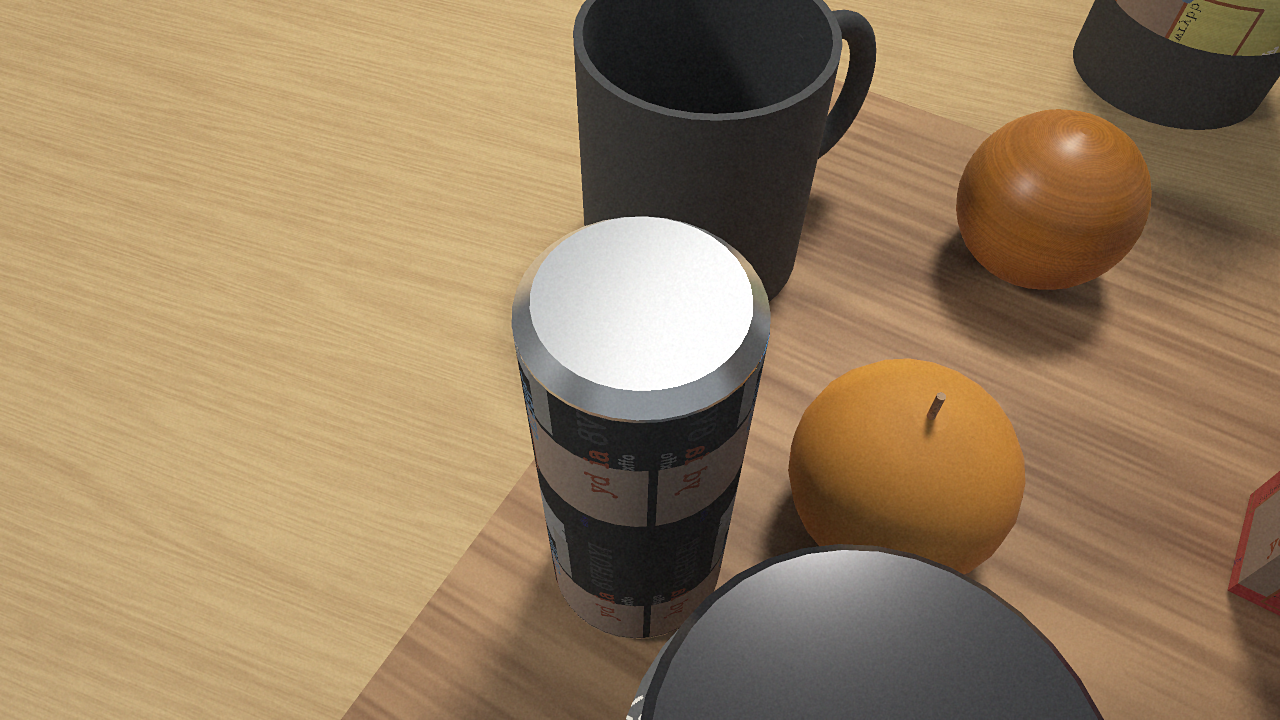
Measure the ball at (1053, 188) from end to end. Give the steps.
True span ~ 6.4 cm
Opposite edges: (1053, 109), (1053, 289)
Apparent span = 289 - 109 = 180 px
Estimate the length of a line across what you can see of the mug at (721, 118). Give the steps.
True span ~ 8.7 cm
Opposite edges: (574, 58), (818, 158)
Apparent span = sqrt((818 - 574)**2 + (158 - 58)**2) = 264 px
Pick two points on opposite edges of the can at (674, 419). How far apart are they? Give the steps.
True span ~ 5.0 cm
Opposite edges: (532, 445), (754, 406)
Apparent span = sqrt((754 - 532)**2 + (445 - 406)**2) = 225 px
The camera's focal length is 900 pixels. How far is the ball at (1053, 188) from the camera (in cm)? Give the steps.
Depth = focal length * true span / apparent span = 900 * 6.4 / 180 = 32.0 cm
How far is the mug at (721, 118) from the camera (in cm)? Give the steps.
Depth = focal length * true span / apparent span = 900 * 8.7 / 264 = 29.7 cm
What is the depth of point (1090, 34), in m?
0.43
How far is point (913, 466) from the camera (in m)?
0.24
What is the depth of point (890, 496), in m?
0.24
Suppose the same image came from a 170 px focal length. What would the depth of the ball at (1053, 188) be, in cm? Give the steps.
Depth = focal length * true span / apparent span = 170 * 6.4 / 180 = 6.0 cm
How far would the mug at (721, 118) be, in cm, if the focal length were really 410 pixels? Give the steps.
Depth = focal length * true span / apparent span = 410 * 8.7 / 264 = 13.5 cm
